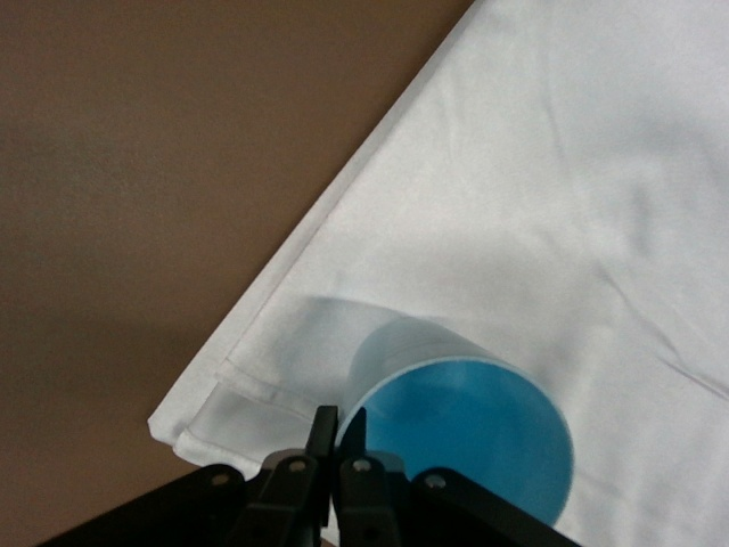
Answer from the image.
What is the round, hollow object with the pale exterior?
It appears to be a cup.

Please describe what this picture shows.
The picture shows a black gripper at the rim of a cup with a blue interior, which rests on a white cloth beside a bare brown area.

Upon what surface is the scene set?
A white cloth lies over a plain brown surface.

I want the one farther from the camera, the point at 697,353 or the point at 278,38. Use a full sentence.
Seen from the camera, of the point at 697,353 and the point at 278,38 the further one is the point at 697,353.

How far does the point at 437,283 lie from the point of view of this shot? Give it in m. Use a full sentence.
In camera coordinates, the point at 437,283 has a depth of 0.229 meters.

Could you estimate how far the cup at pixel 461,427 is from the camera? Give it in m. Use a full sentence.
In this image, the depth of the cup at pixel 461,427 is roughly 0.206 meters.

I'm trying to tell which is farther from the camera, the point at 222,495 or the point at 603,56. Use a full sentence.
Comparing the point at 222,495 with the point at 603,56, the object at greater depth is the point at 603,56.

